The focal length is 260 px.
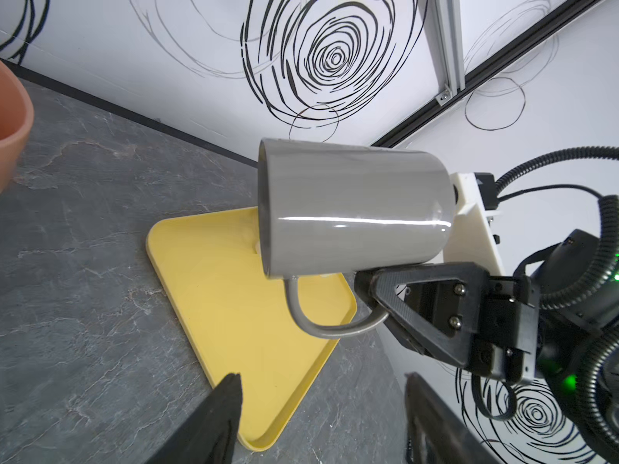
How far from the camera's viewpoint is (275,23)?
0.370m

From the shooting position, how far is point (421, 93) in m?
0.604

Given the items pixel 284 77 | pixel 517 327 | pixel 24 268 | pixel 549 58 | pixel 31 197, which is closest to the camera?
pixel 517 327

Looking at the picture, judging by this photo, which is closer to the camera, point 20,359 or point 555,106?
point 20,359

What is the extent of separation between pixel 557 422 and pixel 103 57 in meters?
0.943

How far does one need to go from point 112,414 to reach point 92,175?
0.218 meters

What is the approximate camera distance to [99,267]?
0.254m

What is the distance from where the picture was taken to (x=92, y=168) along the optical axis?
0.292 meters

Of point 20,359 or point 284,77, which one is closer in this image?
point 20,359

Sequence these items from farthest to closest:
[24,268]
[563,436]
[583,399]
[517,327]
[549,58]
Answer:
[549,58], [563,436], [24,268], [583,399], [517,327]

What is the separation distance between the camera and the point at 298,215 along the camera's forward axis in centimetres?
13.1

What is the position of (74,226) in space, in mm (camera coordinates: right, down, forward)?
(-218, -5, 254)

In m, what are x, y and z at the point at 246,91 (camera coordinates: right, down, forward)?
(-0.103, -0.218, 0.444)

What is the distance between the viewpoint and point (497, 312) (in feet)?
0.540

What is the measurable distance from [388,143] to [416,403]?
697 mm

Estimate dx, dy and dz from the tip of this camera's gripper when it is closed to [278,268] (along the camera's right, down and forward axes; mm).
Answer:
(-21, -34, 48)

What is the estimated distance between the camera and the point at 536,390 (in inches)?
19.96

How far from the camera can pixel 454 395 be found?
0.585 metres

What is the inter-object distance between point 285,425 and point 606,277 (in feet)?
1.129

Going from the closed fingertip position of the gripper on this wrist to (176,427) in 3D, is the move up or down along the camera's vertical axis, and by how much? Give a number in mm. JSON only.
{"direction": "down", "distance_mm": 114}

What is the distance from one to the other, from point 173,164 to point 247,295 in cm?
20.3

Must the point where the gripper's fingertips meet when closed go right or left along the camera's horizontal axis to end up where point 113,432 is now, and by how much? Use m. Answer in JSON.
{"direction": "left", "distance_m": 0.157}

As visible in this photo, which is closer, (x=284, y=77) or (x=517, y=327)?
(x=517, y=327)

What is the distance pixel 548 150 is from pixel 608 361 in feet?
1.677

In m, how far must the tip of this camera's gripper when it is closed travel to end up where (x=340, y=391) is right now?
0.400

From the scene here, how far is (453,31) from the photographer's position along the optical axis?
43.8 centimetres

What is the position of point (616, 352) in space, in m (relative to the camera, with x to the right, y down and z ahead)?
(0.230, 0.084, 0.180)
